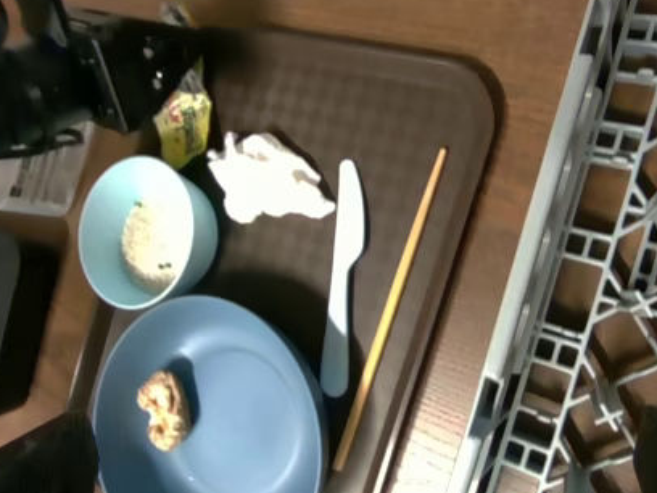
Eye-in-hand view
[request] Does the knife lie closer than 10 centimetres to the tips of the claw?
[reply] no
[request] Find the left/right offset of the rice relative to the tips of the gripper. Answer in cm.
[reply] 18.3 centimetres left, more or less.
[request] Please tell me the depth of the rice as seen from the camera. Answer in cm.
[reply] About 43.9 centimetres from the camera.
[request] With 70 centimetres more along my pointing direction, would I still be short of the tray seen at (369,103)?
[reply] no
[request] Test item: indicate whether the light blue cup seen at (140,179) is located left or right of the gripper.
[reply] Easy: left.
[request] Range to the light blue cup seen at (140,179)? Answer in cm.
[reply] I'd say 42.8 centimetres.
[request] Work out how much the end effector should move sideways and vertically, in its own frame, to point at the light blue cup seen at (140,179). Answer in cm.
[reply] It's 19.1 centimetres left and 4.4 centimetres down in the gripper's frame.
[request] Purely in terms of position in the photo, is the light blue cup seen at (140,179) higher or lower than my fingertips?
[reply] In the photo, the light blue cup seen at (140,179) appears higher than the fingertips.
